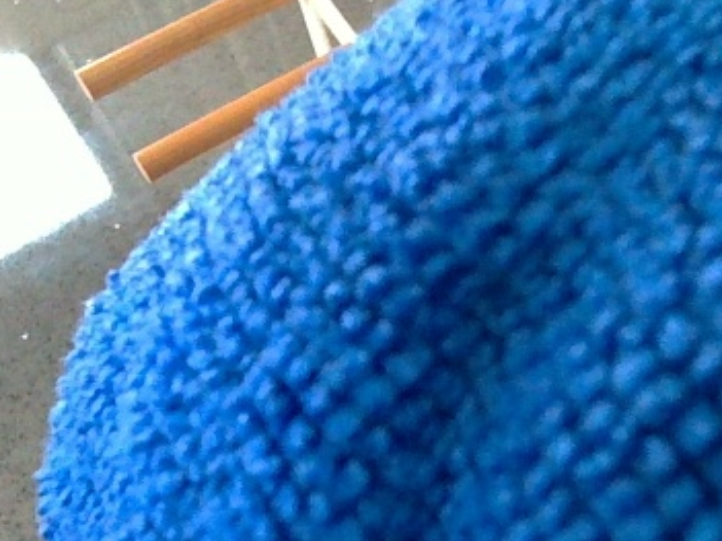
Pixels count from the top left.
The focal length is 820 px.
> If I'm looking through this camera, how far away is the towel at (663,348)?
51 mm.
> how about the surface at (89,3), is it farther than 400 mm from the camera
Yes.
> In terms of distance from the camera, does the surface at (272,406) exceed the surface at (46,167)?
No.
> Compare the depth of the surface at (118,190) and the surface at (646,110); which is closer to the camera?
The surface at (646,110).
